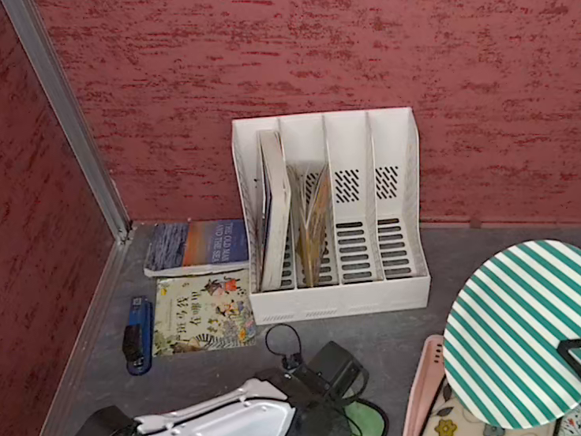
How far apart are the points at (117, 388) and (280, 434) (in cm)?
49.6
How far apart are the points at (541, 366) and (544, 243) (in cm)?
16.6
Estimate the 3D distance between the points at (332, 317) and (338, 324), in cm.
1.8
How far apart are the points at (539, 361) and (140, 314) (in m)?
0.724
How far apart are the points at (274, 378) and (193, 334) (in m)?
0.447
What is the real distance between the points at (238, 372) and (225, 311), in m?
0.133
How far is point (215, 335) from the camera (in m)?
1.050
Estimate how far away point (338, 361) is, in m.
0.725
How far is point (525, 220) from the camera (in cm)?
126.1
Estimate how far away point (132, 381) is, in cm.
99.4
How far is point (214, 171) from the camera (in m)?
1.164
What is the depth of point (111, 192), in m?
1.177
